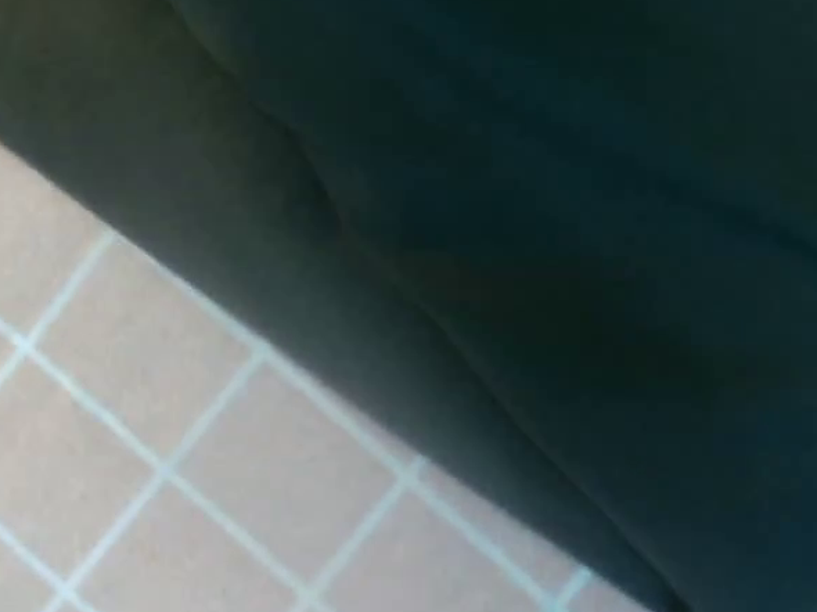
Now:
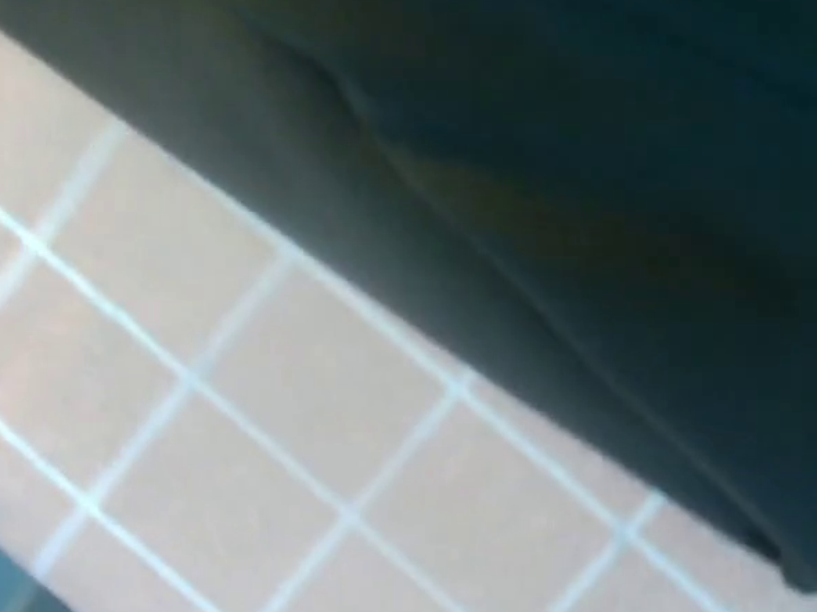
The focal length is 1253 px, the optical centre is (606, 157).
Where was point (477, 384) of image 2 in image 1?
[425, 471]
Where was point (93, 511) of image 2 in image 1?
[70, 597]
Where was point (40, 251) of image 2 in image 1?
[29, 352]
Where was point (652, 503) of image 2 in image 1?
[580, 579]
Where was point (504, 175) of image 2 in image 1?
[459, 280]
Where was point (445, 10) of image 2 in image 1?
[411, 139]
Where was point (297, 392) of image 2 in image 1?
[262, 480]
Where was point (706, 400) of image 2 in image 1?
[631, 478]
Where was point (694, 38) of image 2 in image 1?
[622, 165]
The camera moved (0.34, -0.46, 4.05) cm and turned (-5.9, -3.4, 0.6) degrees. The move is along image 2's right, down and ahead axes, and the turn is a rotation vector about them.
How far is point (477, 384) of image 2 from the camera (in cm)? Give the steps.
Match in image 1: (425, 471)
Lens distortion: small
With the camera's turn undone = (425, 471) rotated by (5.9, 3.4, -0.6) degrees = (506, 337)
Parallax in y = 337 - 384 = -47 px
Pixels from centre = 337 - 157 = 180 px
Depth = (focal length * move down - pixels from centre * move ahead) / parallax = (1253 * (-0.46) - 180 * 4.05) / (-47) = (-576.38 - 729) / (-47) = -1305.38 / (-47) = 27.8 cm
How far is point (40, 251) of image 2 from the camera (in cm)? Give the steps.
Match in image 1: (29, 352)
Lens distortion: small
With the camera's turn undone = (29, 352) rotated by (5.9, 3.4, -0.6) degrees = (124, 224)
Parallax in x = 124 - 40 = 84 px
Pixels from centre = 124 - 606 = -482 px
Depth = (focal length * move right - pixels from centre * move ahead) / parallax = (1253 * 0.34 - (-482) * 4.05) / 84 = (426.02 - (-1952.1)) / 84 = 2378.12 / 84 = 28.3 cm
